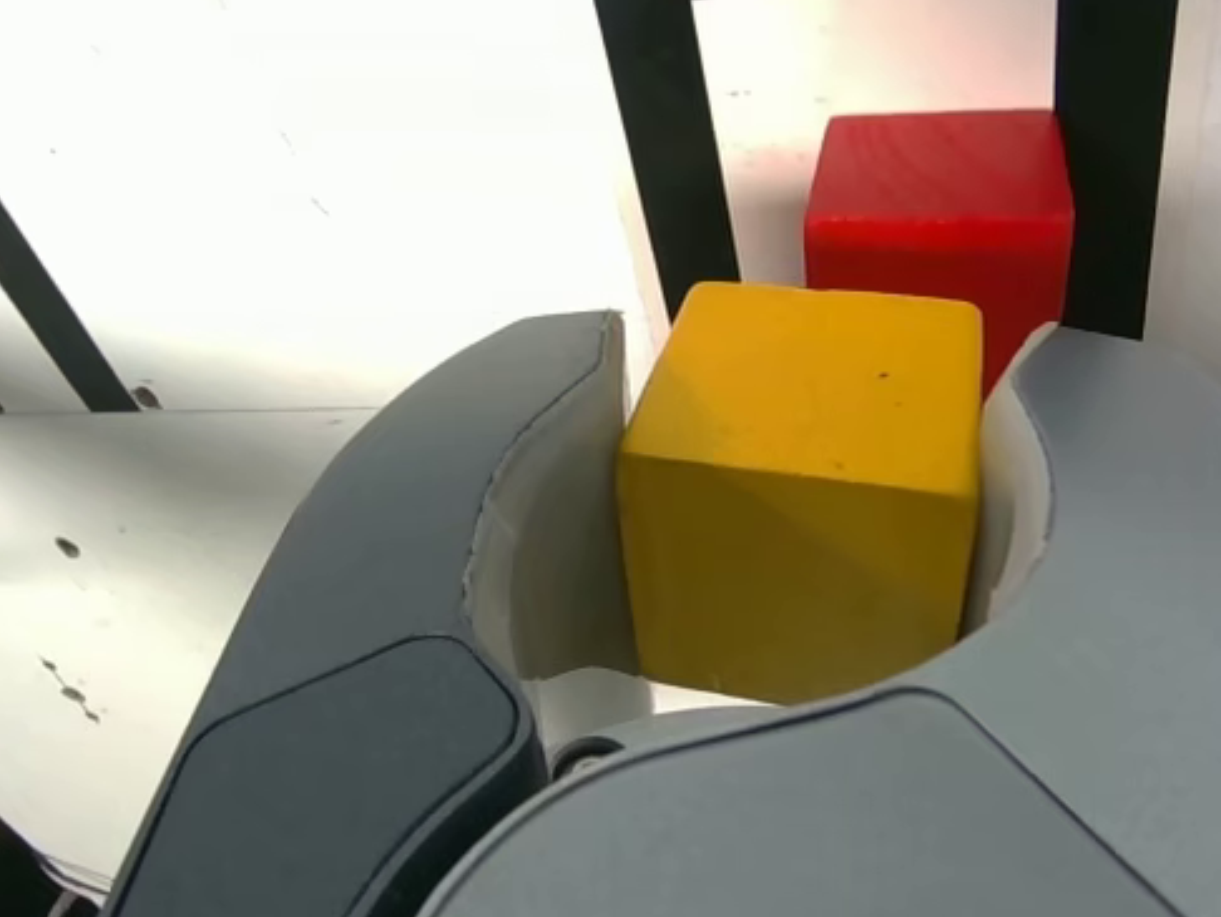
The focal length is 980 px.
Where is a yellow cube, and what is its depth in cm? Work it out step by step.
Position in the image: (800, 491)
Edges: (618, 482), (979, 508)
Apparent span = √((979 - 618)² + (508 - 482)²) = 362 px
Actual span ≈ 3.8 cm
Depth = focal length · actual span / apparent span = 980 · 3.8 / 362 = 10.3 cm
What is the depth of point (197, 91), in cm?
21.5
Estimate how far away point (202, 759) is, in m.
0.07
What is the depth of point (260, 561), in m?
0.33
